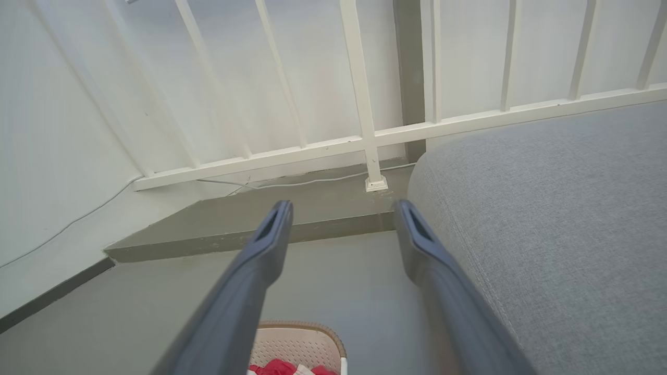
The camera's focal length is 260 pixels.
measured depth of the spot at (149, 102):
856 mm
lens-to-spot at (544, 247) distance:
241 mm
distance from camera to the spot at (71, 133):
743 mm
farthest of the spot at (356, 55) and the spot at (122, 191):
The spot at (122, 191)
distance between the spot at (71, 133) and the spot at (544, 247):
1144 mm
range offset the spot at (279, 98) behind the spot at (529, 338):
757 mm
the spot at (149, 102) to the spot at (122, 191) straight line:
325 mm
